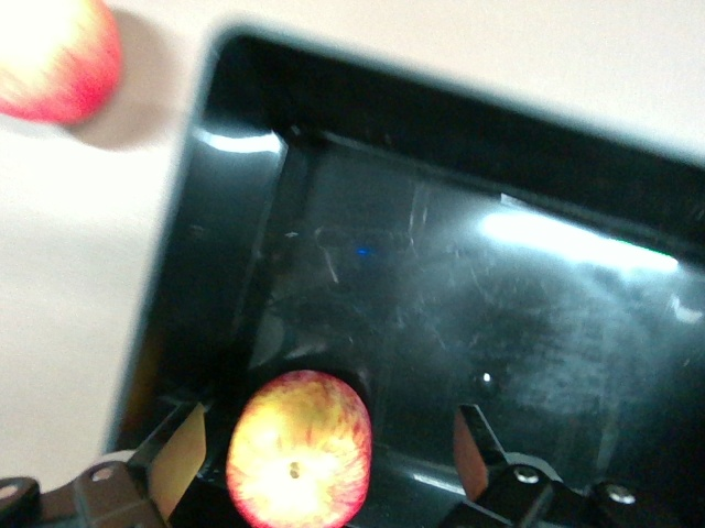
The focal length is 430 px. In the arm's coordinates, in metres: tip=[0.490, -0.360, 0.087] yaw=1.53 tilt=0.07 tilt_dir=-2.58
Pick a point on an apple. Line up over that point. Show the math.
Apple: at (299, 449)
Spot straight below the gripper: (338, 392)
Offset right in the image ≈ -0.016 m
Offset up in the image ≈ -0.019 m
Image right, in the arm's axes = (cos(yaw), sin(yaw)) = (cos(1.53), sin(1.53)) = (0.041, 0.999)
Image up, in the arm's axes = (-sin(yaw), cos(yaw)) = (-0.999, 0.041)
Move = offset right × image right + offset up × image up = -0.016 × (0.041, 0.999) + (-0.019) × (-0.999, 0.041) = (0.018, -0.017) m
New position = tip + move = (0.490, -0.360) + (0.018, -0.017) = (0.508, -0.377) m
Distance to move = √(0.018² + (-0.017)²) = 0.025 m
Lined up already (within 0.02 m)? 0.025 ≥ 0.02, so no
